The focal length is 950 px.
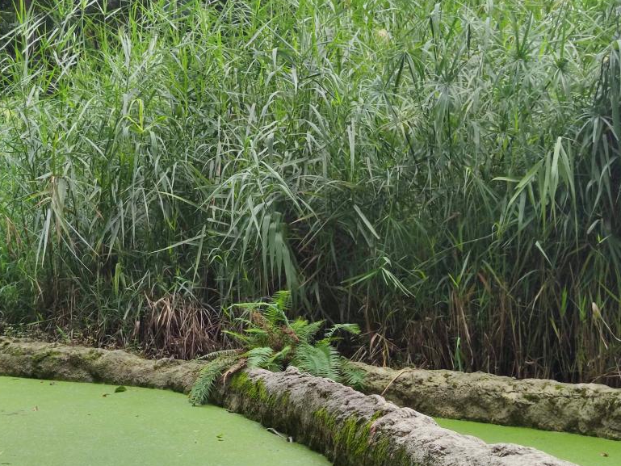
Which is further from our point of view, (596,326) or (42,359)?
(42,359)

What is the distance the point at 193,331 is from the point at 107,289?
1.79 feet

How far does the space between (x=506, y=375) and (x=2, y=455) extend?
5.89ft

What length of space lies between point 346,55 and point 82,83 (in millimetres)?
1472

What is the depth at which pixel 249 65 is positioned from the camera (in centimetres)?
415

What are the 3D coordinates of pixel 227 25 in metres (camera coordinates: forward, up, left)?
(4.31, 0.93, 0.37)

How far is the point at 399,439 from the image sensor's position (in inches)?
89.5

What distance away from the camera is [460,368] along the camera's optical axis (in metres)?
3.39

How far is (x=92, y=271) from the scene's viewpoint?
433cm

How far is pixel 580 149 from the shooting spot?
320cm

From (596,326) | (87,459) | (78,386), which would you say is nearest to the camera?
(87,459)

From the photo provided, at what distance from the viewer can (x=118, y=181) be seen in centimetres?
417

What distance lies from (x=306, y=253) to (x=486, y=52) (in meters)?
1.12

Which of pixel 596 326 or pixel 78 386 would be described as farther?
pixel 78 386

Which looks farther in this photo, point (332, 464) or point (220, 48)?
point (220, 48)

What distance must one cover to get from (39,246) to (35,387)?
2.22 ft

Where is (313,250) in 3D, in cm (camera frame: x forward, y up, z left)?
(394, -7, -1)

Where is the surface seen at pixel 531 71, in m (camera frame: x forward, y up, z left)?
(3.32, 0.56, -0.77)

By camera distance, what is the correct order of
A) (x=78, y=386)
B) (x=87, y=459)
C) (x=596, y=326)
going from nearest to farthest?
(x=87, y=459), (x=596, y=326), (x=78, y=386)

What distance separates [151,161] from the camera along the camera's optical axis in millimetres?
4115

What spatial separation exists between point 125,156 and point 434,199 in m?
1.43

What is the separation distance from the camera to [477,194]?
11.2ft

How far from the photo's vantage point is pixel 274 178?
150 inches
